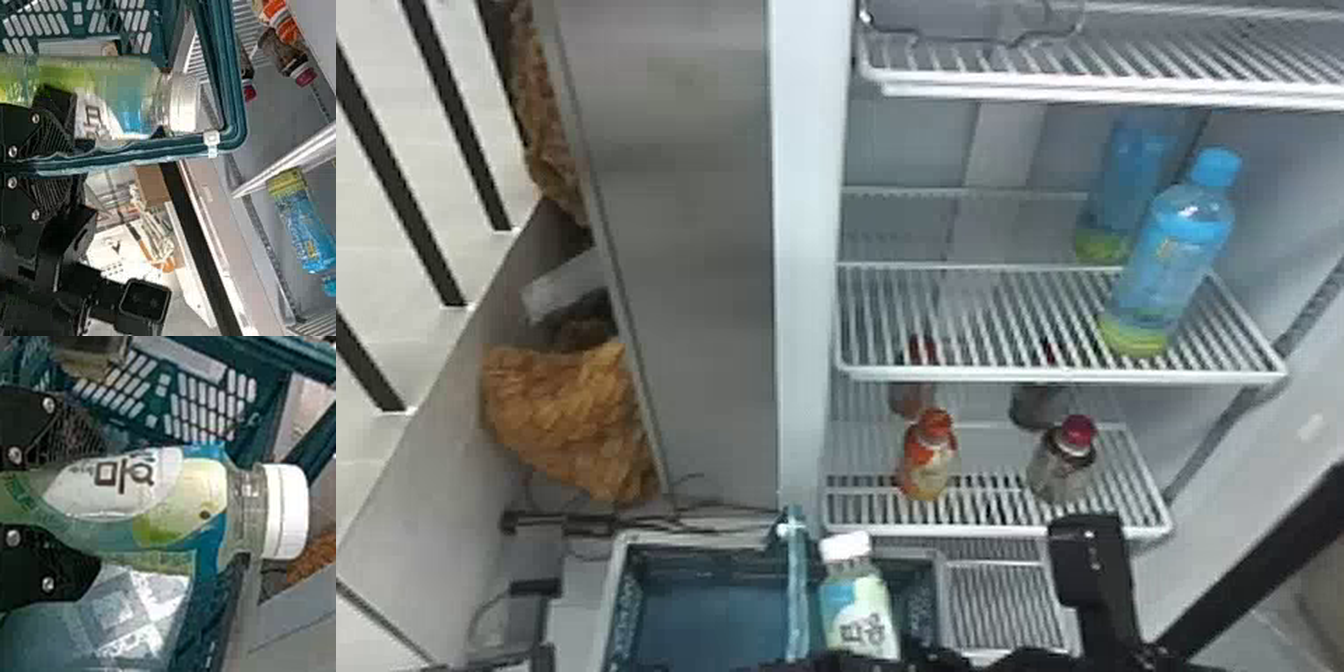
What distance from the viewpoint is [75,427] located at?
0.19m

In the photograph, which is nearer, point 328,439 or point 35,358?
point 328,439

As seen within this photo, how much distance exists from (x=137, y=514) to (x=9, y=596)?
0.05 meters

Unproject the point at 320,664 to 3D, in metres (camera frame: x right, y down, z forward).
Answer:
(0.115, 0.122, 0.339)

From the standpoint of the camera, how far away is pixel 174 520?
6.04 inches

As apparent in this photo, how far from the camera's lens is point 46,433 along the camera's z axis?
0.574 feet

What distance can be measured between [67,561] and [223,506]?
6.3cm

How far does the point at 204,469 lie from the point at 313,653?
9.14 inches

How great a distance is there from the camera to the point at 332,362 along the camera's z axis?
0.18m

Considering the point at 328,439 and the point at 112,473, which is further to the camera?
the point at 328,439

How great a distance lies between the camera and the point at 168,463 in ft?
0.52

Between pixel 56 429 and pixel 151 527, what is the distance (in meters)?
0.06

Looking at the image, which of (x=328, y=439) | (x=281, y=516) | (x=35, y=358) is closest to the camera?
(x=281, y=516)

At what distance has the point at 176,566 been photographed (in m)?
0.15

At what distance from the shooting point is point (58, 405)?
0.18 meters

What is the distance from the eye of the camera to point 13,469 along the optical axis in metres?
0.16

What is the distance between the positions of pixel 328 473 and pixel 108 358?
1063mm

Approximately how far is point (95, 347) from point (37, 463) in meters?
0.04

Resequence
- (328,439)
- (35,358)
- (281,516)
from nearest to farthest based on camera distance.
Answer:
(281,516) → (328,439) → (35,358)

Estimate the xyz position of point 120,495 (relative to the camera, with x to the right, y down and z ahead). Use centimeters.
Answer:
(-1.5, -0.3, 15.7)

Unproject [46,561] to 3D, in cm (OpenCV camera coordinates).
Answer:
(-4.1, 2.0, 17.1)

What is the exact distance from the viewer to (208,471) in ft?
0.51
